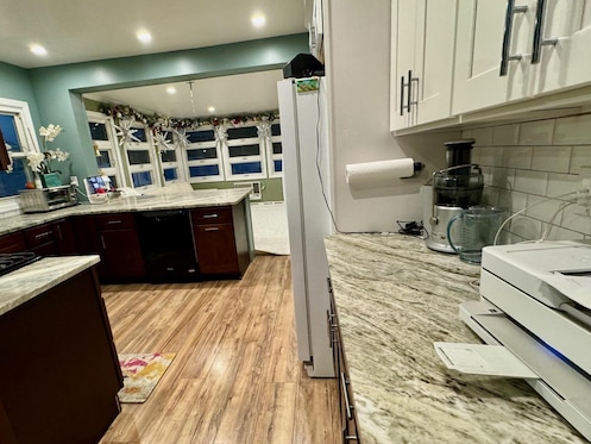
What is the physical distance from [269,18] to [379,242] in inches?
105

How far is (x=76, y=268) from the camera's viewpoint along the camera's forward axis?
1.33 metres

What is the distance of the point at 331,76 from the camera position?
1505 mm

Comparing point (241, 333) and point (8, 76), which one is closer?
point (241, 333)

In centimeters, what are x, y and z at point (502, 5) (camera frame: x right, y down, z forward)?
(44, -46, 69)

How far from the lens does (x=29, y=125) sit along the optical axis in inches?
139

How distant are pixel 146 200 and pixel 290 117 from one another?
279cm

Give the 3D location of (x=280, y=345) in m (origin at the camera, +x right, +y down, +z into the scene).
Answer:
(-0.12, 0.91, 2.18)

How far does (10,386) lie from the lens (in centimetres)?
101

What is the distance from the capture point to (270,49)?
3.50 meters

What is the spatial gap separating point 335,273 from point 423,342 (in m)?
0.46

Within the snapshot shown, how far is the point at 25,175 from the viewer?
3.48 m

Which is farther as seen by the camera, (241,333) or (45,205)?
(45,205)

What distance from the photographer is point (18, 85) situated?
347 cm

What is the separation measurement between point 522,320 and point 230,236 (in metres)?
2.84

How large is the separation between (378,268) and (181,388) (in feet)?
4.85

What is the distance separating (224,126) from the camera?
7.64 metres

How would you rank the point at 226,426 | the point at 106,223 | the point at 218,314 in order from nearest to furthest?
1. the point at 226,426
2. the point at 218,314
3. the point at 106,223

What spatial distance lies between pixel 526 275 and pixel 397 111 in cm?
96

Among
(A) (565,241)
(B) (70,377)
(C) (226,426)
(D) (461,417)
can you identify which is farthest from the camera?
(C) (226,426)

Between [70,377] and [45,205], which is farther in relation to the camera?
[45,205]

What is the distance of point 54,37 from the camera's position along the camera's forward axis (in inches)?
114

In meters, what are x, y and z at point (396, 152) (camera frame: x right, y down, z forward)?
(0.50, -0.34, 1.59)
